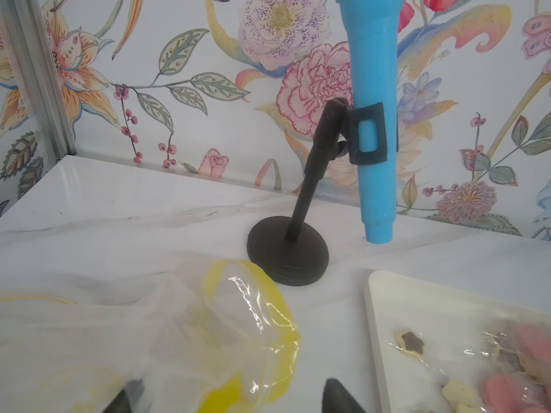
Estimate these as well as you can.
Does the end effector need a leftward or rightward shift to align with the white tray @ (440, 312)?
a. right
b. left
a

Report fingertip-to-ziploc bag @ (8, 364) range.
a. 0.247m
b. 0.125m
a

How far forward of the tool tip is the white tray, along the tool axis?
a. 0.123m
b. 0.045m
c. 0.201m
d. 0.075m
c

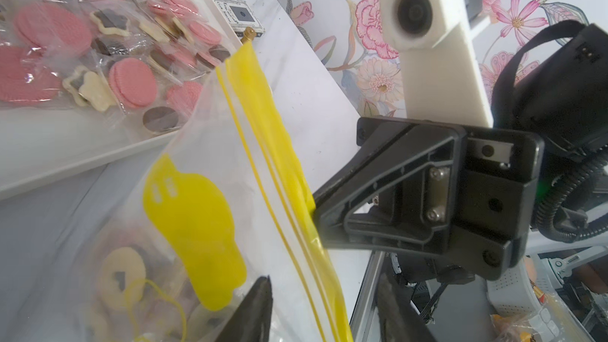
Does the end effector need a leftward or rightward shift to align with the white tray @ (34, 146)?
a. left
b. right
a

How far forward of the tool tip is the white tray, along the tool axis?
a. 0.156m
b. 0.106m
b

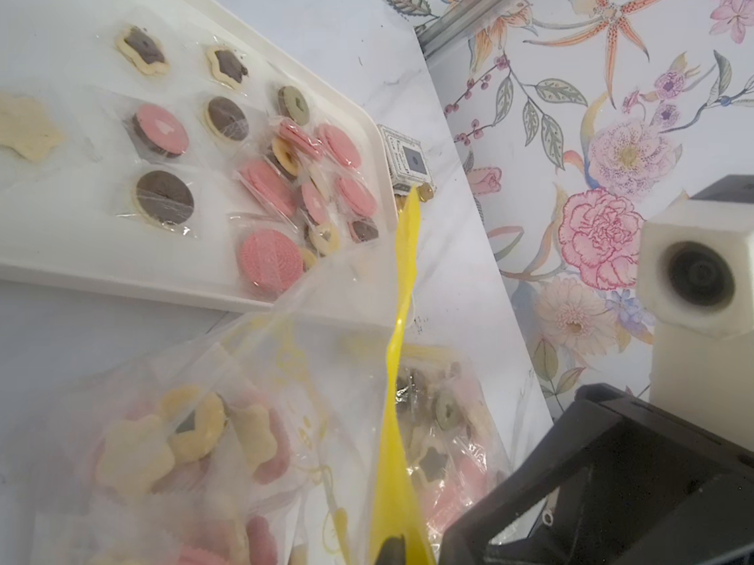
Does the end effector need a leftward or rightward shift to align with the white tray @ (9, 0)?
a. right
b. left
b

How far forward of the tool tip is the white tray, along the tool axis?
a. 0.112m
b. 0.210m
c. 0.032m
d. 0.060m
b

